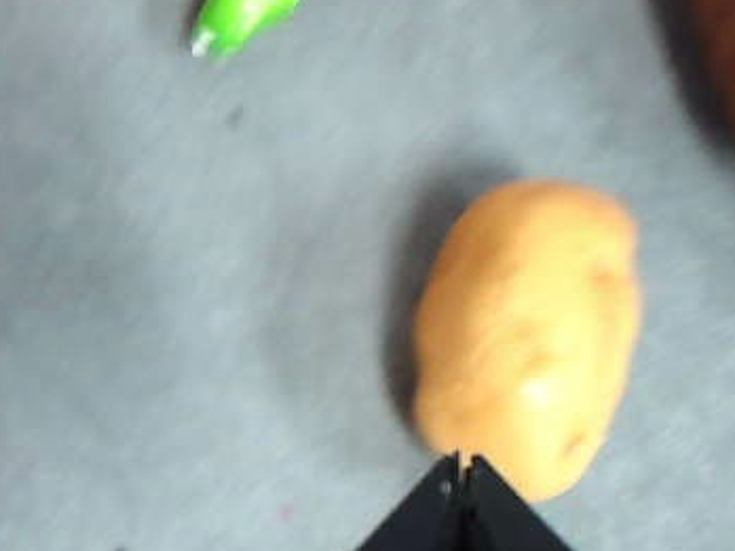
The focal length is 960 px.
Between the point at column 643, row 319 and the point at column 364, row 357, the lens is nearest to the point at column 364, row 357.
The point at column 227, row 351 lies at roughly 10.2 inches from the camera.
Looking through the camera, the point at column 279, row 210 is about 10.8 inches away.
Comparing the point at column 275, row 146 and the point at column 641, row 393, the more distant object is the point at column 641, row 393.
